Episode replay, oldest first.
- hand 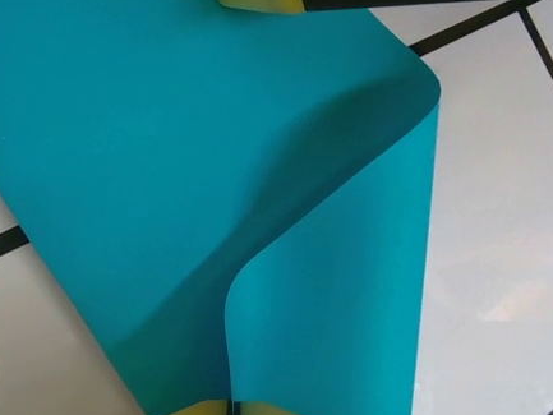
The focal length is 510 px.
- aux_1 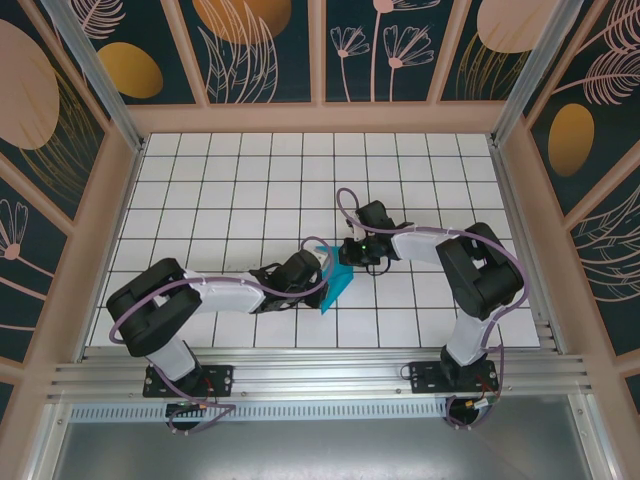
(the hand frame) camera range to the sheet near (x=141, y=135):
0.102 m
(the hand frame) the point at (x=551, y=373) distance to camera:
0.135 m
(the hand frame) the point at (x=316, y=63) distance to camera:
0.121 m
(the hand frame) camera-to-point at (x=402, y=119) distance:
0.126 m
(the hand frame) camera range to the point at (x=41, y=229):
0.093 m
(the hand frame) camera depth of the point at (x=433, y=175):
0.131 m
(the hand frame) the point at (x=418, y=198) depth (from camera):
0.123 m
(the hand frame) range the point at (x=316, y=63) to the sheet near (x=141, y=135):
0.045 m
